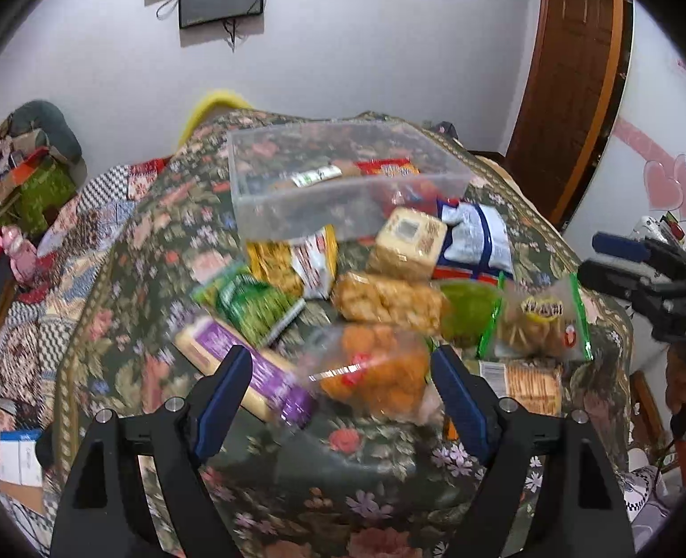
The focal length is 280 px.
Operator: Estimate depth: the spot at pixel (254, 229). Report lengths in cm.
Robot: 22.2
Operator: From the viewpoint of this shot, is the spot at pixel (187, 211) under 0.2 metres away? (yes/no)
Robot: no
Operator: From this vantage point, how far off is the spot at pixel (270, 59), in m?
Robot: 1.003
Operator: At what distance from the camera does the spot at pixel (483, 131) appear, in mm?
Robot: 1725
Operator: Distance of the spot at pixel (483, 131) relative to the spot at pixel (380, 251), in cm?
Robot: 216.3
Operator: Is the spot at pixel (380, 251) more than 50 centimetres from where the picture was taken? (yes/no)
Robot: no
